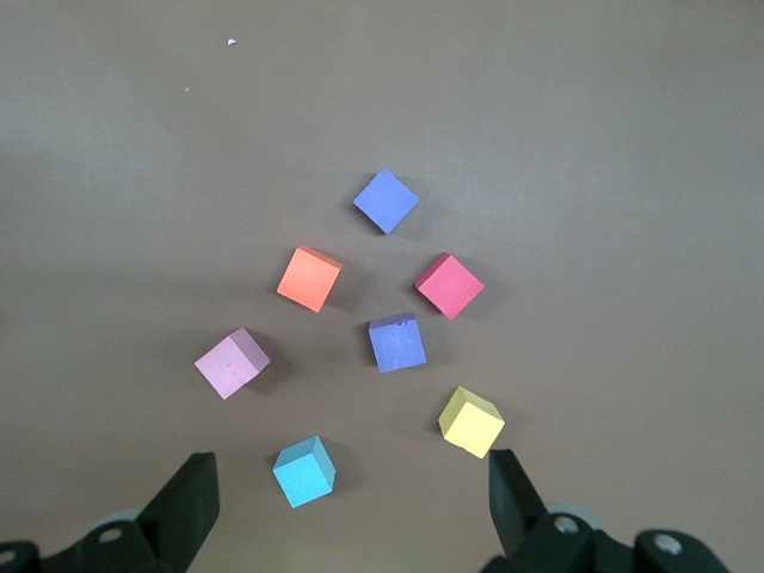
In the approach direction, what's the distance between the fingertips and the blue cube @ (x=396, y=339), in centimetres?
42.0 centimetres.
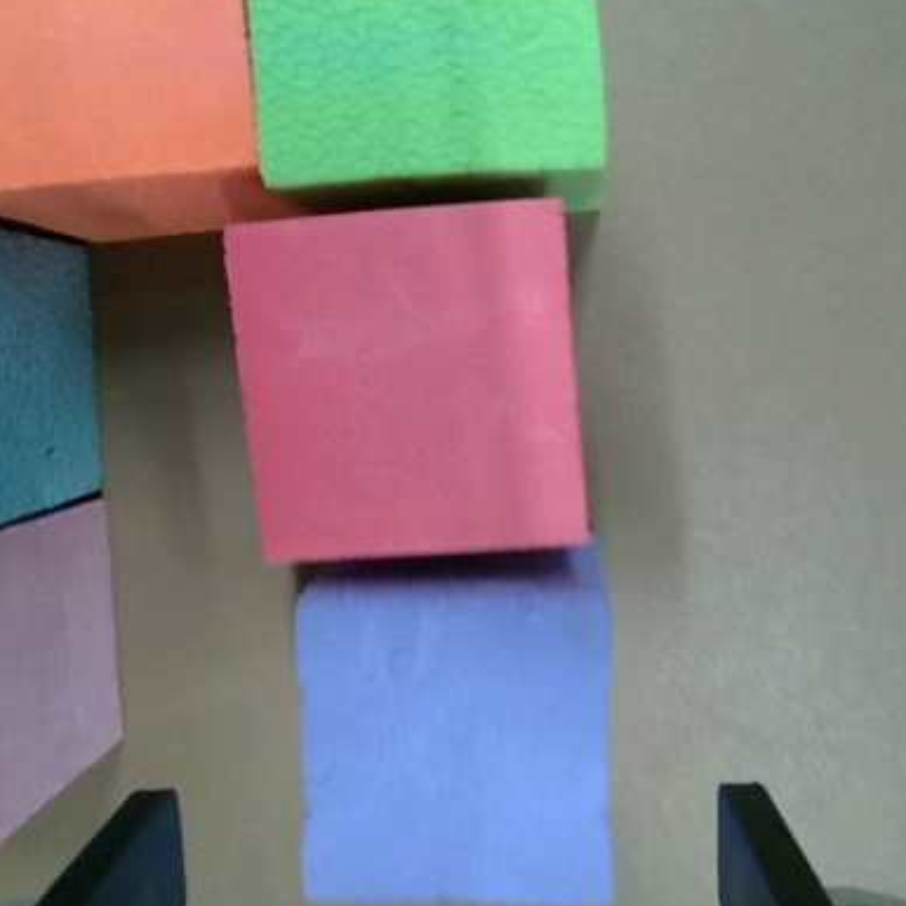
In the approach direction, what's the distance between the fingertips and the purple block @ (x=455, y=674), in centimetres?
0.5 centimetres.
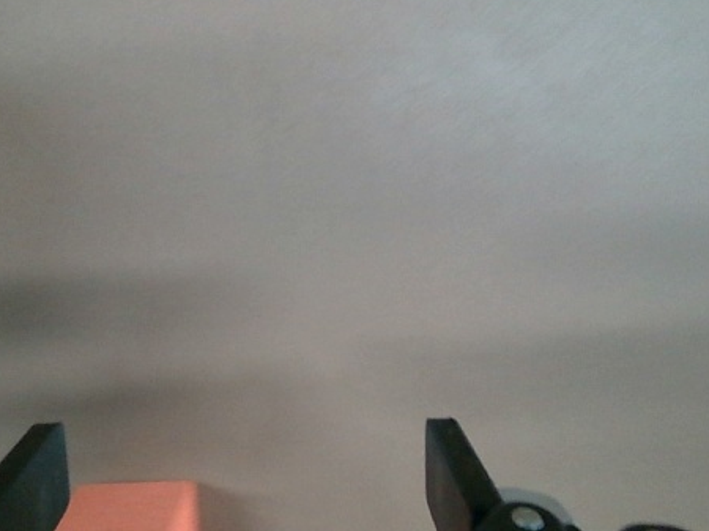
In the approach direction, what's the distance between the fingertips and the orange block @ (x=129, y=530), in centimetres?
9.9 centimetres.
